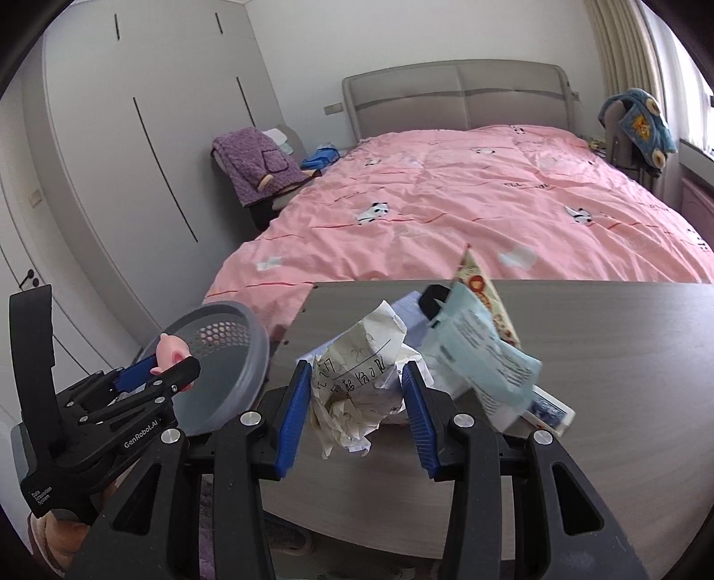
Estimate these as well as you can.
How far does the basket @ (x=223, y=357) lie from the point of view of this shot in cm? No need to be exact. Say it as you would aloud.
Forty-six centimetres

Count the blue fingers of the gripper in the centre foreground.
Two fingers.

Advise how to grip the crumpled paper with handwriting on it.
Close the fingers gently on its thicker middle so it doesn't tear or slip out.

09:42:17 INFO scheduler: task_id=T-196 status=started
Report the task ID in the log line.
T-196

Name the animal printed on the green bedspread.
Panda, but the bedspread is pink.

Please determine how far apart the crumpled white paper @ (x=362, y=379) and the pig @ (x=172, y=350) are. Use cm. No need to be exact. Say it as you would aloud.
Sixteen centimetres

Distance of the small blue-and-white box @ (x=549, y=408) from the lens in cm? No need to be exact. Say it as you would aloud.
Seventeen centimetres

